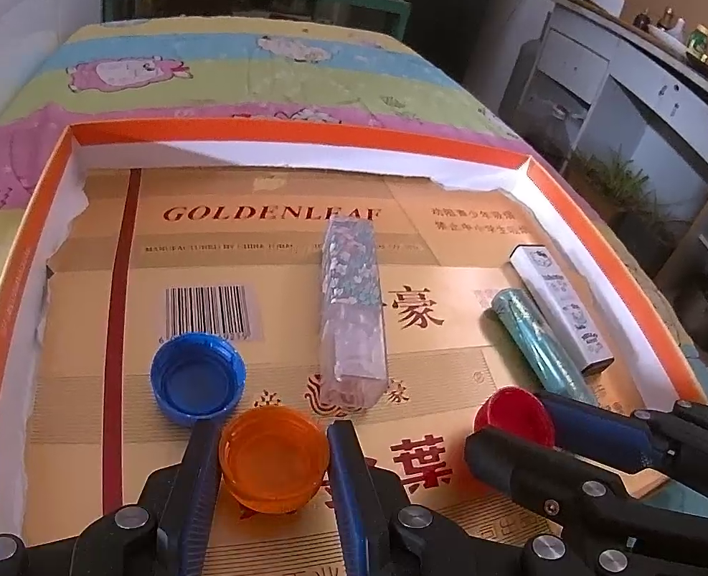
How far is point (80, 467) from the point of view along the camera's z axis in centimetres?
11.0

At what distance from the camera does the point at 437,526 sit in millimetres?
76

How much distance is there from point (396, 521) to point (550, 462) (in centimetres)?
6.1

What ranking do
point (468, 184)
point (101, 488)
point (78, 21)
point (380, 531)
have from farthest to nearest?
1. point (78, 21)
2. point (468, 184)
3. point (101, 488)
4. point (380, 531)

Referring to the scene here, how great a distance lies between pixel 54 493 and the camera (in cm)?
10.1

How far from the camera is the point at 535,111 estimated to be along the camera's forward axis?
152.5 cm

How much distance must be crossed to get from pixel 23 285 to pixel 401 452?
5.91 inches

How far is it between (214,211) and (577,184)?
4.669 feet

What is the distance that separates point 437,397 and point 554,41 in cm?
162.3

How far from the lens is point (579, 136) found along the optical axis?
1.301 meters

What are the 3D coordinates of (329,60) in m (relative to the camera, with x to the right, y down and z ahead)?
(-0.019, -0.259, 0.459)

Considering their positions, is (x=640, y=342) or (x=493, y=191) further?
(x=493, y=191)

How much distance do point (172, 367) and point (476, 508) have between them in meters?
0.116

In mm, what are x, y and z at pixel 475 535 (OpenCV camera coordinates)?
(45, 83, 131)

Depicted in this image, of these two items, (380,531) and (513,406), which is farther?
(513,406)

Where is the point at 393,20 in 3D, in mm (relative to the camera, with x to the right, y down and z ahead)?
(144, -770, 1116)

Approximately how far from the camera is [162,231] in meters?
0.190

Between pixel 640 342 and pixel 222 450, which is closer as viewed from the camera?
pixel 222 450

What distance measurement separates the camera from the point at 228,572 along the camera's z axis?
0.339ft

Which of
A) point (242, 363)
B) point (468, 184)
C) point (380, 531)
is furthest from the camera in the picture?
point (468, 184)

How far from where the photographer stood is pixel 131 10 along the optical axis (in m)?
1.289

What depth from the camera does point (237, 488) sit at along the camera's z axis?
0.352 feet

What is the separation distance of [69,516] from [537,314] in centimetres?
20.7
